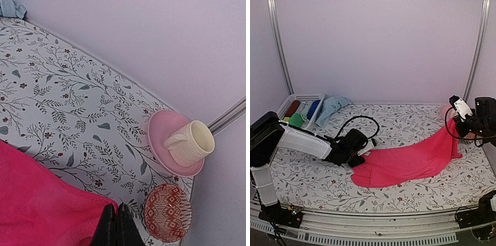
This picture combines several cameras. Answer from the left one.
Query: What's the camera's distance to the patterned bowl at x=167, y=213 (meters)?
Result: 0.332
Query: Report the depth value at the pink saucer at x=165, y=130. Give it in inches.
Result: 18.5
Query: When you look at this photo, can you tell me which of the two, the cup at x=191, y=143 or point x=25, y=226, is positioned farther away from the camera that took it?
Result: cup at x=191, y=143
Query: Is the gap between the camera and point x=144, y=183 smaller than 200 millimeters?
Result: No
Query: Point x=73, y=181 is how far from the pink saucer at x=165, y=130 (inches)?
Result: 11.0
